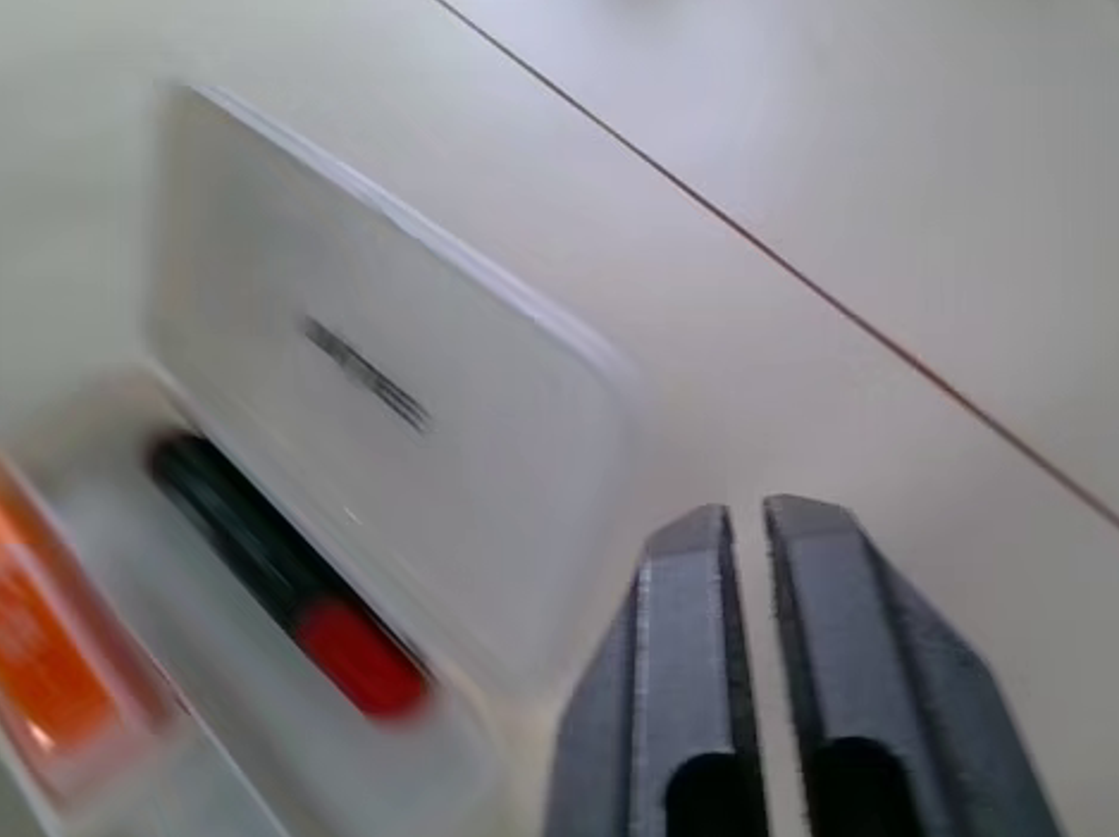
Question: For a two-finger grasp, how wide is the red marker?
Answer: 1.9 centimetres

